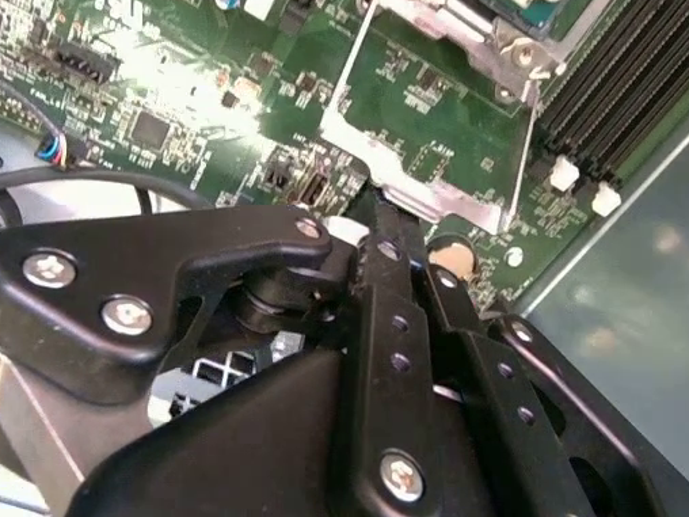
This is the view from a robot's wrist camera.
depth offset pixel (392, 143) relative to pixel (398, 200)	4cm
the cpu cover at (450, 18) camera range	16cm
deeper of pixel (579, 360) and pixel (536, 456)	Pixel (579, 360)
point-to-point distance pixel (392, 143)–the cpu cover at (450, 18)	5cm
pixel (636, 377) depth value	17cm
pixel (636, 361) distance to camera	17cm
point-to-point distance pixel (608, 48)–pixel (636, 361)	10cm
